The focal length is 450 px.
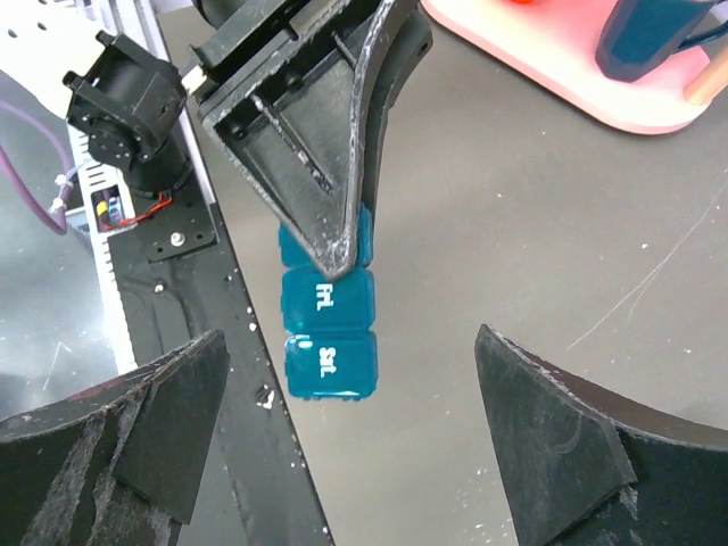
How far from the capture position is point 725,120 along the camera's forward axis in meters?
0.536

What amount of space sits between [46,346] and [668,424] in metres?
0.480

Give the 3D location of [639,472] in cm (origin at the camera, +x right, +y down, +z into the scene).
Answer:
(4.0, 2.8, 6.4)

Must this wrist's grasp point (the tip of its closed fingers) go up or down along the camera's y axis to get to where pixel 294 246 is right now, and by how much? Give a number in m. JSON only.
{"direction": "up", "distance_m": 0.033}

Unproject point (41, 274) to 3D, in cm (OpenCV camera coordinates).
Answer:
(-31.7, -0.2, 43.3)

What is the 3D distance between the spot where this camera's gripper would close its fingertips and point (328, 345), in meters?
0.047

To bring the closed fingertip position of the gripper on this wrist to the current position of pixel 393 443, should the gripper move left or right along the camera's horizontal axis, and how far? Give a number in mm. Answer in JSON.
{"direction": "right", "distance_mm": 29}

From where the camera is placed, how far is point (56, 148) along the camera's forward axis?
1.609 ft

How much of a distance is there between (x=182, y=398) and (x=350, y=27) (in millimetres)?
147

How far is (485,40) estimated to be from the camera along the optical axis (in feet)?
1.766

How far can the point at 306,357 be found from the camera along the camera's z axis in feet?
0.639

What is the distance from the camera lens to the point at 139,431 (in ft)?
0.285

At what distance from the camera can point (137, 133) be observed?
0.353m

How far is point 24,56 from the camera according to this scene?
31.5cm

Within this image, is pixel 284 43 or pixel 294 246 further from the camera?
pixel 294 246

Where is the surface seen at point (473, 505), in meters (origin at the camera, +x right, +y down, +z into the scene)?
(0.093, 0.193, 0.373)

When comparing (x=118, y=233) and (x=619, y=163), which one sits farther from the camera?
(x=619, y=163)

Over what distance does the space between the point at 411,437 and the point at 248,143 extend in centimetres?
29.9

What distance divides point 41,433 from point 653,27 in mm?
578

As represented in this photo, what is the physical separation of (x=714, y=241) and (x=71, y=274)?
668 millimetres

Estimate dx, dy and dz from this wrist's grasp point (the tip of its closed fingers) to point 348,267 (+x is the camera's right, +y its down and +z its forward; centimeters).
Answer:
(-0.3, -2.4, 3.7)

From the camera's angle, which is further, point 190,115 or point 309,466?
point 190,115

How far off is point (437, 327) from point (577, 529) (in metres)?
0.349

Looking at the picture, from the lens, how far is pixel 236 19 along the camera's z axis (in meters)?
0.167

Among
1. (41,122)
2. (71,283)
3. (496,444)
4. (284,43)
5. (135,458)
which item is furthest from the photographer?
(41,122)

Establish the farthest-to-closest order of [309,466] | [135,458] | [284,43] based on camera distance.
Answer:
[309,466] → [284,43] → [135,458]

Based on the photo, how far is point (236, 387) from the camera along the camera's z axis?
0.400 m
